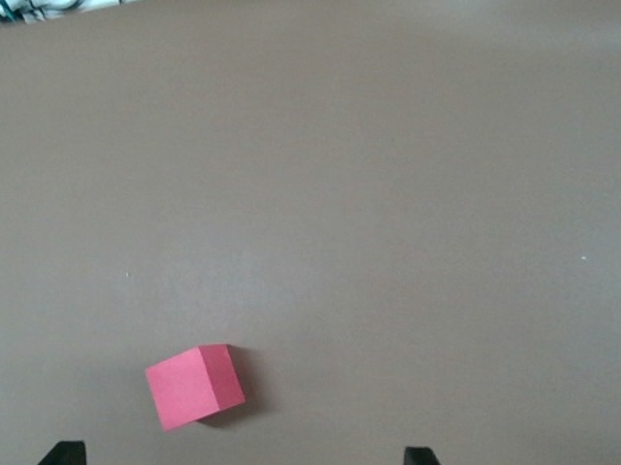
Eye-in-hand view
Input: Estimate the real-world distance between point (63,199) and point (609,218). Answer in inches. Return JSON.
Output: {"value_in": 21.4}
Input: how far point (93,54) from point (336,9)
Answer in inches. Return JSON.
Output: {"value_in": 11.3}
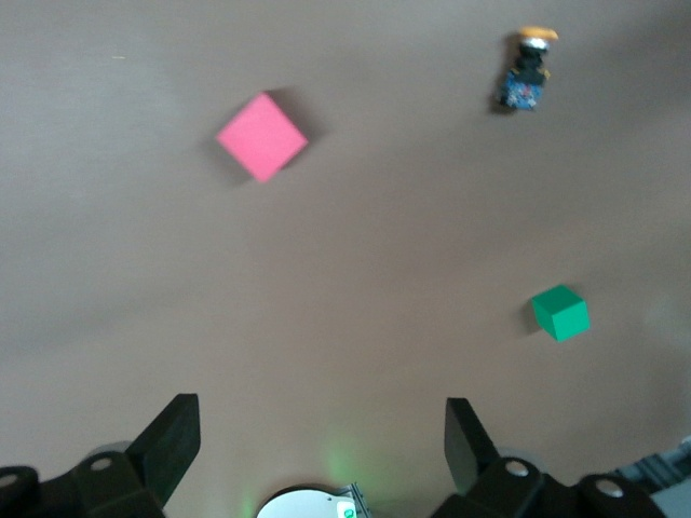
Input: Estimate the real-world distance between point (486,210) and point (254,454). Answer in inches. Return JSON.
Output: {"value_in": 19.1}
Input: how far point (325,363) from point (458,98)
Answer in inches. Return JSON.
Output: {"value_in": 14.8}
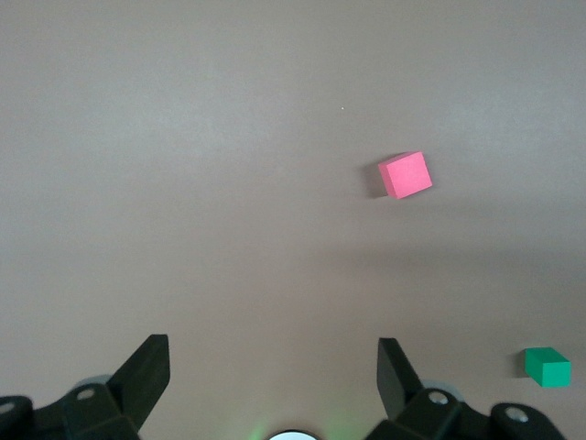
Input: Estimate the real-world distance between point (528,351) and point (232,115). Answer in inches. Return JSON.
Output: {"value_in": 27.8}
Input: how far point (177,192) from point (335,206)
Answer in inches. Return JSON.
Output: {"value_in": 11.2}
